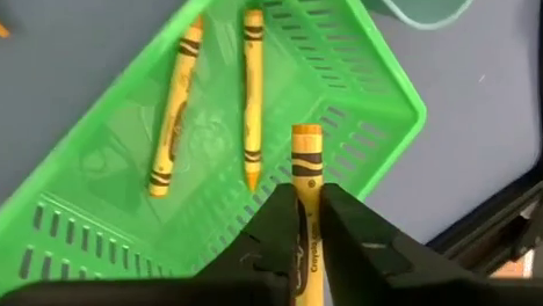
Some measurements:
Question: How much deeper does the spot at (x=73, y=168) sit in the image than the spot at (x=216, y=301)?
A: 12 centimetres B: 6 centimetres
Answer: A

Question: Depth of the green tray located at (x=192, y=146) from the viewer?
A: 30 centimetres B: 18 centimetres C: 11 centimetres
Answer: B

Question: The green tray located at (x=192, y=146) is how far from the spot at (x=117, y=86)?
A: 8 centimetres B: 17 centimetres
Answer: A

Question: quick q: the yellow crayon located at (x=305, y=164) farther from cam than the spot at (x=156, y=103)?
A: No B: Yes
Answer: A

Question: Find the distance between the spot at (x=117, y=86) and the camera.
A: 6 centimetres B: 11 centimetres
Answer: B

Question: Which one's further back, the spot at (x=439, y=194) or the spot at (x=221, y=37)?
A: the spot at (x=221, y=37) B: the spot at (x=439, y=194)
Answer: B

